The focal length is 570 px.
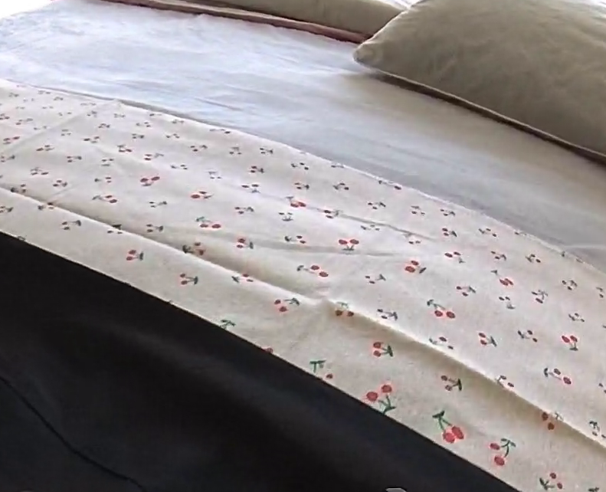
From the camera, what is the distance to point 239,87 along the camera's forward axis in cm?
61.9

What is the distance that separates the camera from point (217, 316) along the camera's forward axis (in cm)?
29.7

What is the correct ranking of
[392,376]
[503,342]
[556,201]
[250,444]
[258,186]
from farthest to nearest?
[556,201]
[258,186]
[503,342]
[392,376]
[250,444]

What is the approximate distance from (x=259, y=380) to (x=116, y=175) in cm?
23.5

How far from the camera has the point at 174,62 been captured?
2.280ft

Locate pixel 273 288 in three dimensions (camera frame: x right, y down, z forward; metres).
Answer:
(-0.017, 0.024, 0.322)

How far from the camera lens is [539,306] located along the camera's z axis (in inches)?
13.83

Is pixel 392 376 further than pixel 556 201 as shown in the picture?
No

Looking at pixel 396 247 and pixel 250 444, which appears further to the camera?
pixel 396 247

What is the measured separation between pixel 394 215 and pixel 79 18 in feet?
2.547

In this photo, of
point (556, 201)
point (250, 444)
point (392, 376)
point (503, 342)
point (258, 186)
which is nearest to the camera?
point (250, 444)

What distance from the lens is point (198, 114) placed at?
1.754 feet

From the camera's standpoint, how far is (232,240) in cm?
35.8

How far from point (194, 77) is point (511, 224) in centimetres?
39.8

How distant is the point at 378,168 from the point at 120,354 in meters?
0.295

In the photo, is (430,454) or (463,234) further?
(463,234)

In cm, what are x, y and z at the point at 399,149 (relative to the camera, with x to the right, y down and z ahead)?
(9.0, -9.1, 52.4)

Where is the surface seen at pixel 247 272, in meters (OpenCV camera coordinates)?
(-0.033, 0.015, 0.333)

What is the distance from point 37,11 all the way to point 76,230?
0.830 metres

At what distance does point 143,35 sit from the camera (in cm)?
81.6

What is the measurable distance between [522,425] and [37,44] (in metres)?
0.808

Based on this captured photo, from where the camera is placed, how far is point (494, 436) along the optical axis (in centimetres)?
25.3

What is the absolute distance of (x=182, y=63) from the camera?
2.289 ft
